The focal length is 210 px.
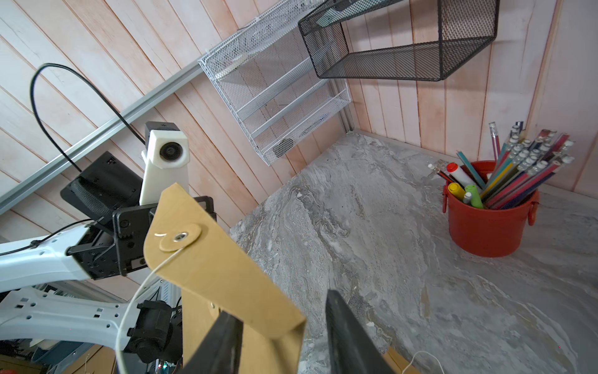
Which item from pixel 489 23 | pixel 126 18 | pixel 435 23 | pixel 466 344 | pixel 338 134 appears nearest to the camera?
pixel 466 344

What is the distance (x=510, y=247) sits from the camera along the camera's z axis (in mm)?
325

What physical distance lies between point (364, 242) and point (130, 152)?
0.65 m

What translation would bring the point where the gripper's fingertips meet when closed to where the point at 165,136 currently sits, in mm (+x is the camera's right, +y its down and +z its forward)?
(-117, -93, 106)

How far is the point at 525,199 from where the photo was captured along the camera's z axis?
281 millimetres

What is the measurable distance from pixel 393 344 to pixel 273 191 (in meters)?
0.55

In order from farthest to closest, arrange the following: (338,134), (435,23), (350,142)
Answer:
(338,134), (350,142), (435,23)

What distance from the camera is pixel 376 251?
0.44m

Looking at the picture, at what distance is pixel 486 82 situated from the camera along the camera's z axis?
387 mm

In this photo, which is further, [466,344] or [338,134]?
[338,134]

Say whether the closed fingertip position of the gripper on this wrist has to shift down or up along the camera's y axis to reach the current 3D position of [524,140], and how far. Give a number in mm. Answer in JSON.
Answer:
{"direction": "up", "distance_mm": 98}

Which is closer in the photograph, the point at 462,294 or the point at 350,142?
the point at 462,294

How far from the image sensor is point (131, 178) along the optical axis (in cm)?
26.7

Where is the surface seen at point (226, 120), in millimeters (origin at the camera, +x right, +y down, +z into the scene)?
(-187, -185, 651)

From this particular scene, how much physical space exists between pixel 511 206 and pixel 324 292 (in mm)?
331

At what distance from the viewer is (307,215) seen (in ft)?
1.99

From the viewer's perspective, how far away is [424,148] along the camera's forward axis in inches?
22.11

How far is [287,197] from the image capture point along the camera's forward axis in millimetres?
707

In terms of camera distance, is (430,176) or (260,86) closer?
(430,176)

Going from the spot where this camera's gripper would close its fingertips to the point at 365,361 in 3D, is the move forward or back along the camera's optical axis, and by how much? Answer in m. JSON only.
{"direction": "back", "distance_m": 0.037}

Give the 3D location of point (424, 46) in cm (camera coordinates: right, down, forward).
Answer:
(25.0, -23.3, 37.8)

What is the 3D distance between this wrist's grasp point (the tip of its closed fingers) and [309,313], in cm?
38.0

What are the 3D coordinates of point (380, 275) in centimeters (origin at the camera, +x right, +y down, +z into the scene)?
(18.2, 16.5, 40.3)

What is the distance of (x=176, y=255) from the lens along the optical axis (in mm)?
110

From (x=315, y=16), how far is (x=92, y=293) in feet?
3.16

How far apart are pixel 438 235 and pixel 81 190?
570mm

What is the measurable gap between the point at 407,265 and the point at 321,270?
0.17 m
